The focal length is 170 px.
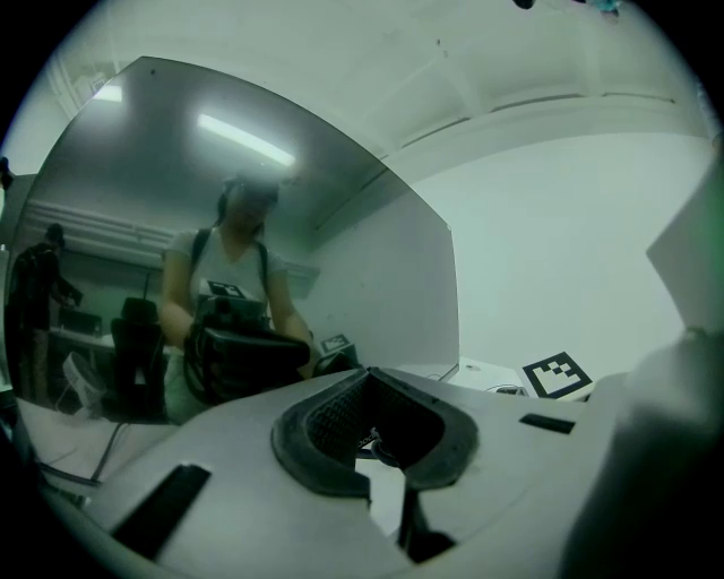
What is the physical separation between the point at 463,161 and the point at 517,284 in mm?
1681

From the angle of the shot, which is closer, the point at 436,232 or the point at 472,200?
the point at 436,232

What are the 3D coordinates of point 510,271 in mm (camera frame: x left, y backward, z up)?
(-1179, -1137, 106)

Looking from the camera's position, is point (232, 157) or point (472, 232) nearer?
point (232, 157)

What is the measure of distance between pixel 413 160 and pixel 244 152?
304.7 centimetres

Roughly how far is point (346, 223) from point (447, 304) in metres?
0.277

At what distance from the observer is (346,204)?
0.619 feet

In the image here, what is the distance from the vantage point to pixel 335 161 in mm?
170

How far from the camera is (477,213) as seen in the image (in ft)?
4.545

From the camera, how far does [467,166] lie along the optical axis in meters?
1.467

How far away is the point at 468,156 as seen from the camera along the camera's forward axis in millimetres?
1638

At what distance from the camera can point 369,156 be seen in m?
0.208

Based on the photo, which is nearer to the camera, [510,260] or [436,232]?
[436,232]

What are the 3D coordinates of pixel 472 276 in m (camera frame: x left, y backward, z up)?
(-0.961, -1.389, 0.077)

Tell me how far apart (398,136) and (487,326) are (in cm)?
312.7

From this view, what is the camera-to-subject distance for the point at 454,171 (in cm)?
158.8

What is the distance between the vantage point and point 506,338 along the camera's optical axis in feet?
3.614
